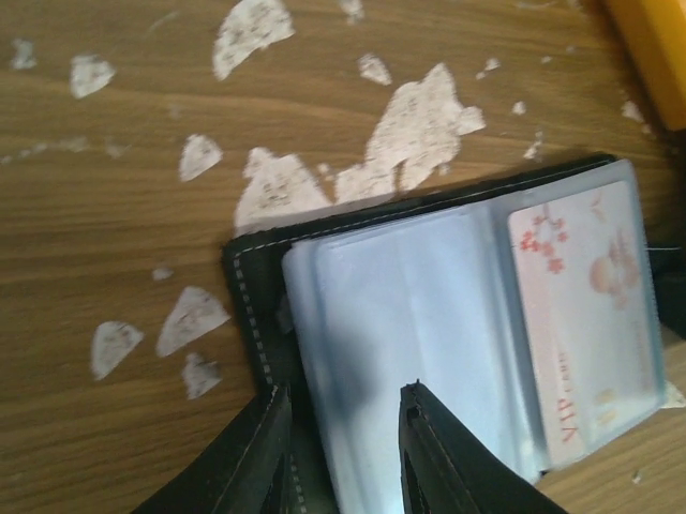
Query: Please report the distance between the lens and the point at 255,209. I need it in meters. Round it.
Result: 0.11 meters
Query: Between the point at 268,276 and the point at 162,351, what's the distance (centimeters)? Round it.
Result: 3 centimeters
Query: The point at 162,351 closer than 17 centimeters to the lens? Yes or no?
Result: yes
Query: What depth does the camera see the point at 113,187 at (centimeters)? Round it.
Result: 9 centimeters
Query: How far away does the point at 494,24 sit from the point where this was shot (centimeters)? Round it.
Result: 14 centimeters
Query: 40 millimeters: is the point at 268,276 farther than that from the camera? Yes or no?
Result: yes
